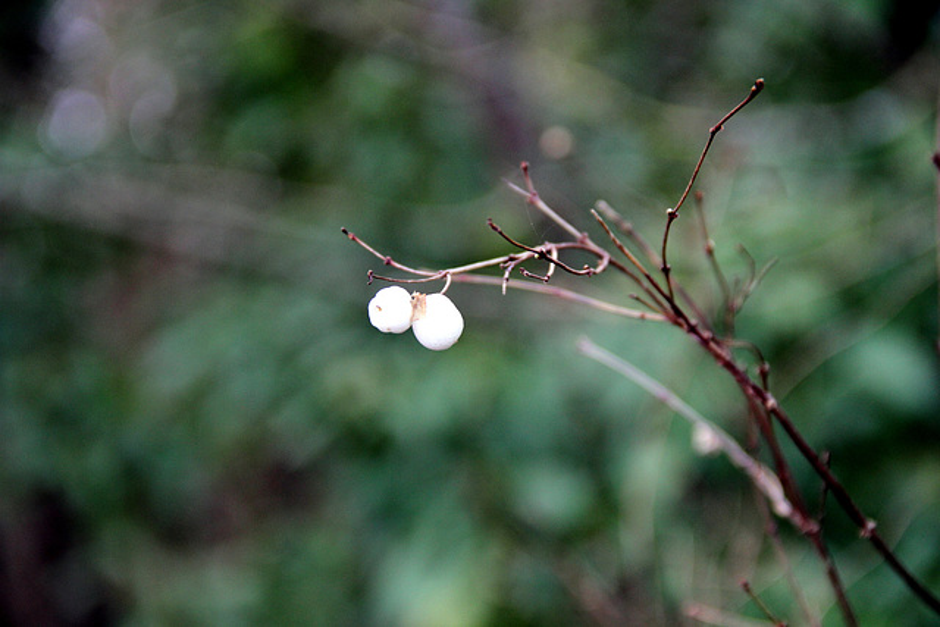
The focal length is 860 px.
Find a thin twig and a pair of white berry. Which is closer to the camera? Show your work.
Thin twig: pixel (701, 423), depth ≈ 20.5 cm
Pair of white berry: pixel (417, 316), depth ≈ 18.1 cm
Compare the depths: 18.1 < 20.5
Closer: pair of white berry
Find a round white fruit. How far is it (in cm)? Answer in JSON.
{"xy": [436, 322], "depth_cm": 17.8}
